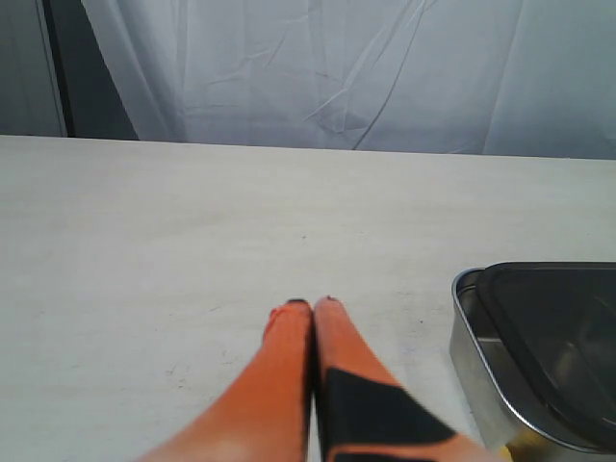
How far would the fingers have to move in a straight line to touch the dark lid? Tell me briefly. The dark lid is 308 mm away.
